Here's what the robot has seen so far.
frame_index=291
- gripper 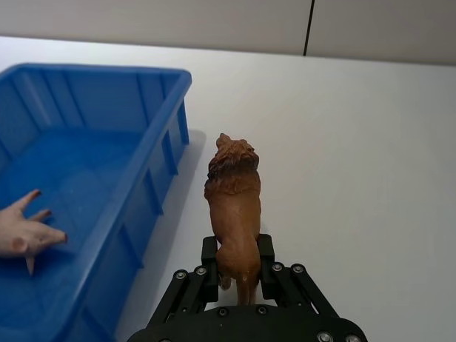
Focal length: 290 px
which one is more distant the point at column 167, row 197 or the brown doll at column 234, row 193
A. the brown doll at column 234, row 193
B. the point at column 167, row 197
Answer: B. the point at column 167, row 197
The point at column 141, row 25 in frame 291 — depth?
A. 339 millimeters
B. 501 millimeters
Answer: B. 501 millimeters
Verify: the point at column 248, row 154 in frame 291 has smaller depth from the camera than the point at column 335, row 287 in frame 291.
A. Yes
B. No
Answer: A. Yes
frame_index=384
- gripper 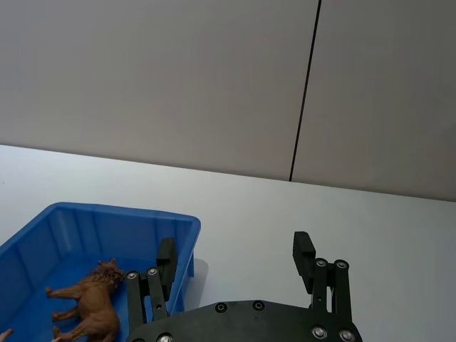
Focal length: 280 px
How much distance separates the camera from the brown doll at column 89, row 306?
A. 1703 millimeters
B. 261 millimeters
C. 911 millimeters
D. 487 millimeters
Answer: B. 261 millimeters
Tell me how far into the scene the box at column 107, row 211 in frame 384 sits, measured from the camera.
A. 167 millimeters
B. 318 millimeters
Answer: B. 318 millimeters
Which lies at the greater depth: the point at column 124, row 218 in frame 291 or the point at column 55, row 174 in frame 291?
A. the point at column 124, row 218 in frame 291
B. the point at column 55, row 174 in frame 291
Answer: B. the point at column 55, row 174 in frame 291
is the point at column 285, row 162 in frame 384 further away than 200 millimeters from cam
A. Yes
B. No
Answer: A. Yes
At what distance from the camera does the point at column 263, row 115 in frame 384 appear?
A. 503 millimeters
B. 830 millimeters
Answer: A. 503 millimeters
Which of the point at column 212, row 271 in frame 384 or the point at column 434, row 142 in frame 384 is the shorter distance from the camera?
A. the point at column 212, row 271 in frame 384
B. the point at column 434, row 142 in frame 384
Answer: A. the point at column 212, row 271 in frame 384
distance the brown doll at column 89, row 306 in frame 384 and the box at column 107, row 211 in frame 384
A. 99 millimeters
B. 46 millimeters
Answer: A. 99 millimeters
